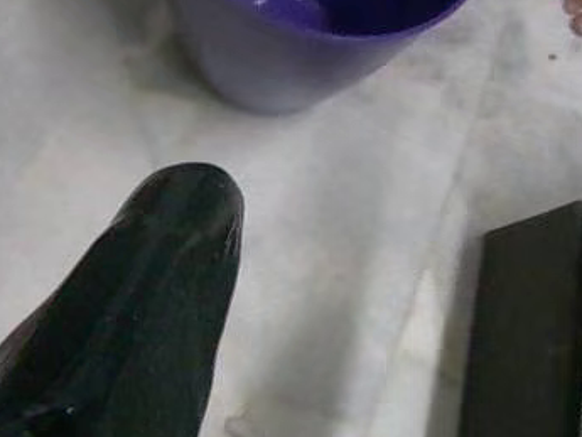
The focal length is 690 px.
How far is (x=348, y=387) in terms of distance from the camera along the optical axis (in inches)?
29.25

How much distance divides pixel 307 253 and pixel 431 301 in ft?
0.50

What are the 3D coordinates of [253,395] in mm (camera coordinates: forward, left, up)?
(722, 35, -177)

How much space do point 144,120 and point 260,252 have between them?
0.608ft

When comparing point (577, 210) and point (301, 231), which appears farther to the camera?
point (301, 231)

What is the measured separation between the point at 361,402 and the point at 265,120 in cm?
32.2

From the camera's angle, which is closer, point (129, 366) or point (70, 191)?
point (129, 366)

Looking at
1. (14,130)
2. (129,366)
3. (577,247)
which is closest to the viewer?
(129,366)

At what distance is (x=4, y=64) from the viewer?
728 mm

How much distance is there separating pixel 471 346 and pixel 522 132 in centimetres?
27.6

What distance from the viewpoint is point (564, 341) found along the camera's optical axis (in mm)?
603

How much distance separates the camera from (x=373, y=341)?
756mm

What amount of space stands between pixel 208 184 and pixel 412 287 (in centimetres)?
70.0

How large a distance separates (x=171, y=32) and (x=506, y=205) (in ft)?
1.44

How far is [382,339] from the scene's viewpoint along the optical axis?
759 mm

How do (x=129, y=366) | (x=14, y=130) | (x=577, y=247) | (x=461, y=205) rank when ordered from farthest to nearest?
(x=461, y=205) → (x=14, y=130) → (x=577, y=247) → (x=129, y=366)

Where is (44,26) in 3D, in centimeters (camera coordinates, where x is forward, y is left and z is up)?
(74.4, 25.5, 20.2)

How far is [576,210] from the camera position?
2.072 feet

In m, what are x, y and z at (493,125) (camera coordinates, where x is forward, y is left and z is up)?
(0.831, -0.252, 0.115)

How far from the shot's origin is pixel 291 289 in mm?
747

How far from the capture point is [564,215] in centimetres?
64.6

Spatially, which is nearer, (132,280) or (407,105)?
(132,280)

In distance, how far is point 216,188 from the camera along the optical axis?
0.10 metres
